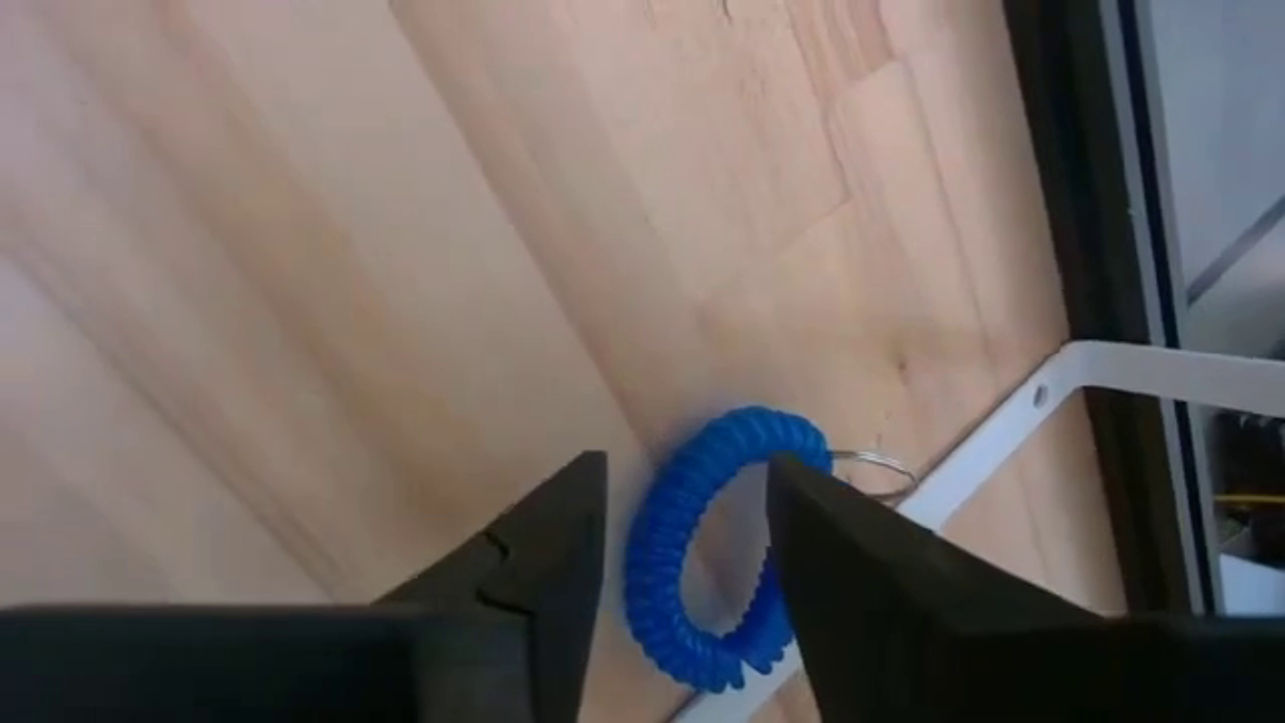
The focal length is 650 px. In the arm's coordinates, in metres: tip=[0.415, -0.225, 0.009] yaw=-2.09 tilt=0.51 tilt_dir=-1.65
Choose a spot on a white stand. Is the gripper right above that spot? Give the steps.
White stand: pixel (1233, 382)
Spot straight below the gripper: (652, 450)
Error right in the picture ≈ 0.137 m
Error up in the picture ≈ 0.008 m
Picture right, in the arm's axes = (cos(yaw), sin(yaw)) = (cos(-2.09), sin(-2.09)) = (-0.496, -0.868)
Picture up, in the arm's axes = (-sin(yaw), cos(yaw)) = (0.868, -0.496)
Move = error right * picture right + error up * picture up = 0.137 * (-0.496, -0.868) + 0.008 * (0.868, -0.496) = (-0.061, -0.123) m
Goal = tip + move = (0.415, -0.225) + (-0.061, -0.123) = (0.354, -0.348) m
Distance to move = sqrt((-0.061)^2 + (-0.123)^2) = 0.137 m
Lined up (within 0.02 m)? 0.137 >= 0.02, so no
